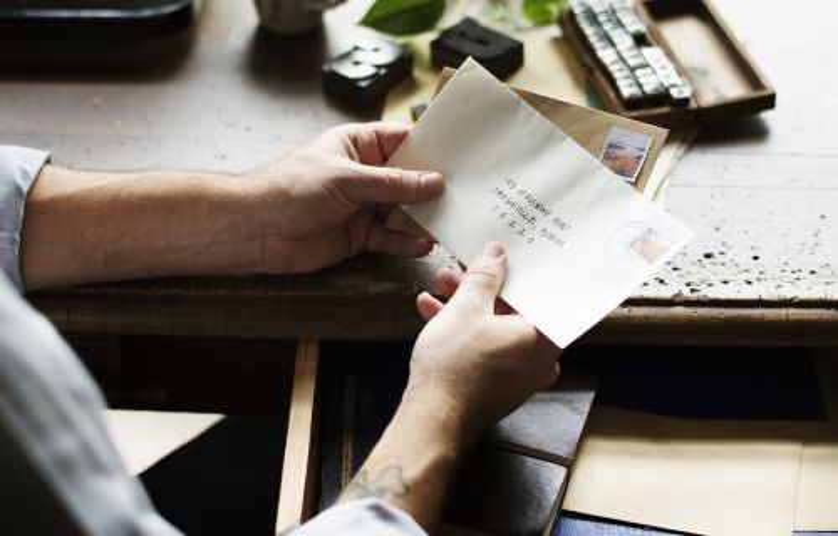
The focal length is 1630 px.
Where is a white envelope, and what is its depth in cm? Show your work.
Position in the image: (535, 206)
Opposite edges: (428, 109), (629, 293)
Size in the image = √((629 − 428)² + (293 − 109)²) = 273 px
Actual size ≈ 15.5 cm
Distance from the camera = focal length × actual size / size in the image = 1630 × 15.5 / 273 = 92.5 cm
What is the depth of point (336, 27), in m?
1.158
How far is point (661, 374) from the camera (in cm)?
98.7
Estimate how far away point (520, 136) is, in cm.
94.0
